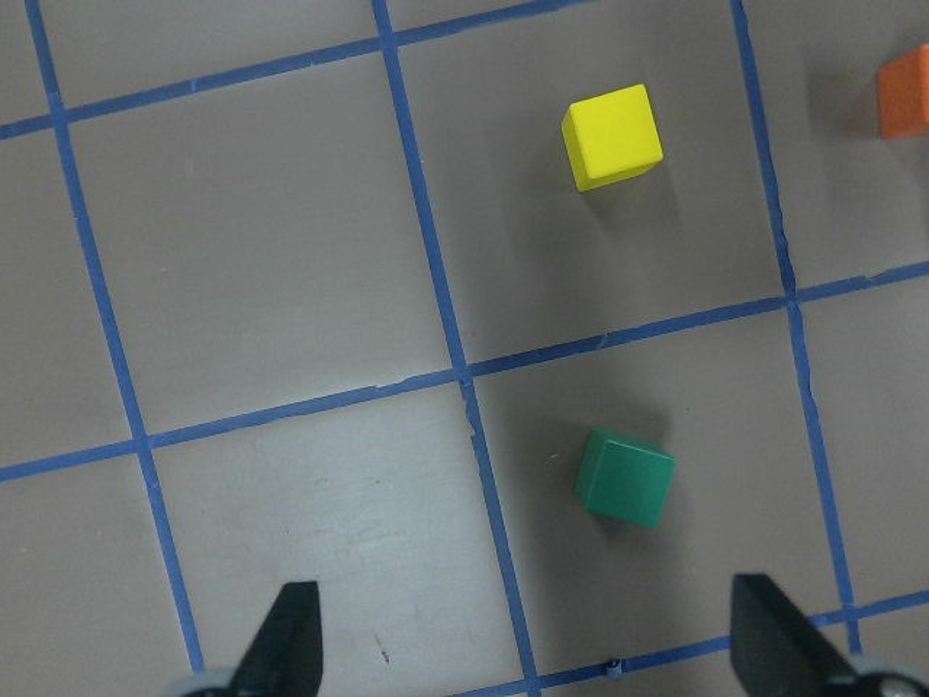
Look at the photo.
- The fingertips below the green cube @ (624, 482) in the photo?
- Yes.
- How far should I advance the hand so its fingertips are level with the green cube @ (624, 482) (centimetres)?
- About 27.5 centimetres, forward only.
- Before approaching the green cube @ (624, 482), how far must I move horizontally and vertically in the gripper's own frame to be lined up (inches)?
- It's 3.5 inches to the right and 2.3 inches down.
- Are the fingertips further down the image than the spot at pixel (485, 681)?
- No.
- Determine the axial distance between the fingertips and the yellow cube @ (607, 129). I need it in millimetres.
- Approx. 285 millimetres.
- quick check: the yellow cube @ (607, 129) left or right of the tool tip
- Right, that's it.
